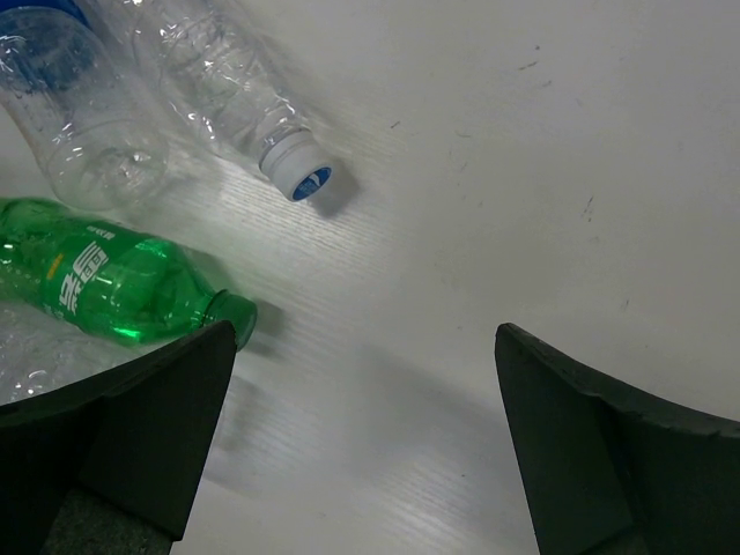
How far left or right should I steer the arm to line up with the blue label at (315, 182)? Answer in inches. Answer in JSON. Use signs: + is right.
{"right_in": -1}
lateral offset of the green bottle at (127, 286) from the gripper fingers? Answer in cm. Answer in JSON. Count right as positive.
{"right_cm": -12}
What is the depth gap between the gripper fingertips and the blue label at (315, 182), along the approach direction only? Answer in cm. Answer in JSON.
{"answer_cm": 10}
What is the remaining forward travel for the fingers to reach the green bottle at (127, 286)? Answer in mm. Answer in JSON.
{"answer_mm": 56}
